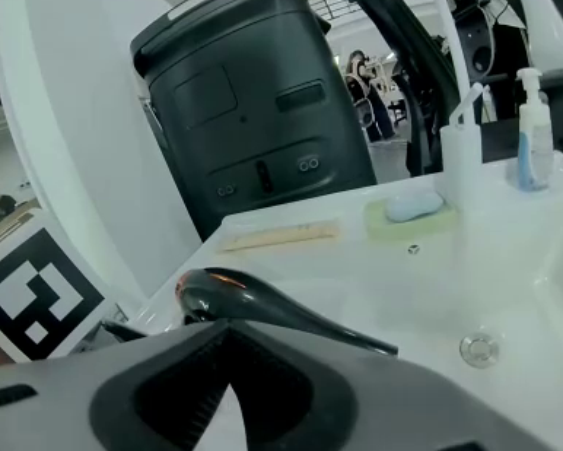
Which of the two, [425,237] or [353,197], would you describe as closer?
[425,237]

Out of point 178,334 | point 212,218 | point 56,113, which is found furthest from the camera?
point 212,218

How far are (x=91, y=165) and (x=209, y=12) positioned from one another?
460 millimetres

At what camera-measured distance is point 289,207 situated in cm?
43.5

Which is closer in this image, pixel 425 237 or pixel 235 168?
pixel 425 237

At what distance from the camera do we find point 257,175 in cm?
57.0

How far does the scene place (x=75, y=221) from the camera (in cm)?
34.3

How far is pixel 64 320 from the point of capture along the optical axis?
0.070 metres

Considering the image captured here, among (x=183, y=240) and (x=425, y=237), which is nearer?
(x=425, y=237)

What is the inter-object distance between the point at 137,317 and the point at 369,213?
38.2 centimetres

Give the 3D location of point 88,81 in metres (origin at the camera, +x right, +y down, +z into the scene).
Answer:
(-0.405, -0.321, 0.305)

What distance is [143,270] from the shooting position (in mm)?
411

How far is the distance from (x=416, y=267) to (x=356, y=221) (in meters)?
0.115

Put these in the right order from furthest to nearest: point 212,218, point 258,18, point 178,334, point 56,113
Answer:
point 212,218 → point 258,18 → point 56,113 → point 178,334

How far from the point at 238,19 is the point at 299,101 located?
0.259 metres

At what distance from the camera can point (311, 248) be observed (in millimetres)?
338

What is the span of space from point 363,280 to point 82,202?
494 mm

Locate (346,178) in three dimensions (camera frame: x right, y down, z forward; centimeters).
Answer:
(17.0, -11.9, 57.2)

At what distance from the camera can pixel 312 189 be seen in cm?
57.6

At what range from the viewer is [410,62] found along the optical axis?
51.4 centimetres

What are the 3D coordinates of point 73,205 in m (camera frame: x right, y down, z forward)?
(-0.415, -0.039, 0.320)

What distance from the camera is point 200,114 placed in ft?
1.673

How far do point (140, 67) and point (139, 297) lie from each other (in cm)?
63.0
